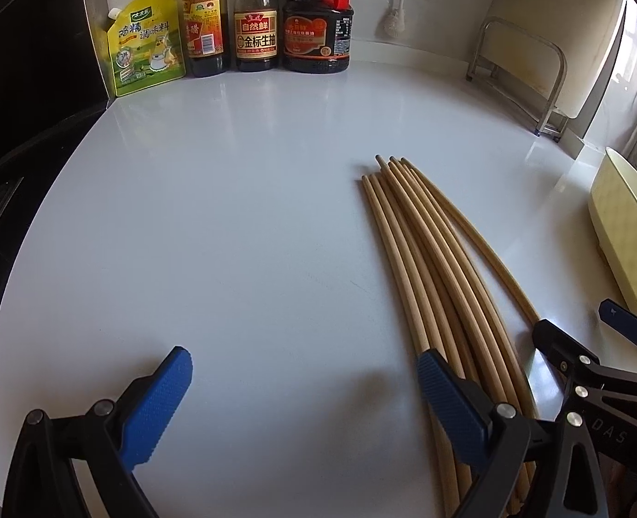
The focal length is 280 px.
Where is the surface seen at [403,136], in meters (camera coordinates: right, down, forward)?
(0.082, -0.117, 0.242)

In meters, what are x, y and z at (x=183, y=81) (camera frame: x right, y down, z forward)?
(-0.198, -0.270, 0.327)

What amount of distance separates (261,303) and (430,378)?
0.281ft

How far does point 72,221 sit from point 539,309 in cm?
35.3

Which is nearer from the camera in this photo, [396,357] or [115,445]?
[115,445]

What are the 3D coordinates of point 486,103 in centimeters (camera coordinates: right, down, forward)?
(28.8, -26.6, 36.3)

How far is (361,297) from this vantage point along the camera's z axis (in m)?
0.142

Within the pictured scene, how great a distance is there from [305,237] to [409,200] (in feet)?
0.231

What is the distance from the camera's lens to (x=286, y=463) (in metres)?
0.093

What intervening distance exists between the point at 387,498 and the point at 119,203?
249mm

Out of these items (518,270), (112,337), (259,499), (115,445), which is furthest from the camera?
(518,270)

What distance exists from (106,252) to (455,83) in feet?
1.871

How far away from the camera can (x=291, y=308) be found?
0.136 meters

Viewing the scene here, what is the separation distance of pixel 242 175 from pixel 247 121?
89mm

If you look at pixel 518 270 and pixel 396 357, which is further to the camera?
pixel 518 270

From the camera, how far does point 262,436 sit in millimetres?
99

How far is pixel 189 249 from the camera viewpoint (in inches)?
5.99

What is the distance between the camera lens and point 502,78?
1.348ft

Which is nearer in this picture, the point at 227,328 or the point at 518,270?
the point at 227,328

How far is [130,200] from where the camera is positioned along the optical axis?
17.5cm

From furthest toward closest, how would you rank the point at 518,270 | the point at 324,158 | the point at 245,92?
the point at 245,92 → the point at 324,158 → the point at 518,270

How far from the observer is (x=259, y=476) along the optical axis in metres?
0.089

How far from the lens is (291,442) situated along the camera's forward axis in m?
0.099
